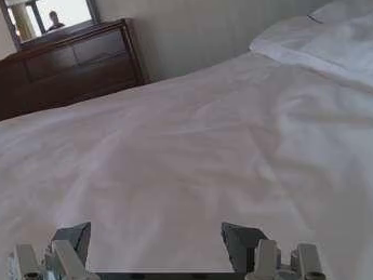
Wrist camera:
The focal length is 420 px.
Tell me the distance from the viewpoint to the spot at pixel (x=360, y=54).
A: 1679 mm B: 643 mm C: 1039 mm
B
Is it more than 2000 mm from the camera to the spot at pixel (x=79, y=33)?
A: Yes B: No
A
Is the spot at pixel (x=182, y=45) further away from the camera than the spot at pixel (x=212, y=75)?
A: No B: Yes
B
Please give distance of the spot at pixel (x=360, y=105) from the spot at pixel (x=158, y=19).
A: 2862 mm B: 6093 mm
A
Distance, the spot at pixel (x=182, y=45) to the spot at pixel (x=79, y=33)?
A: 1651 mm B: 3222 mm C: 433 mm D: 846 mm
D
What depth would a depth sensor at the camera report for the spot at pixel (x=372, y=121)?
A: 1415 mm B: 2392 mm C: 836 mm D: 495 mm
D
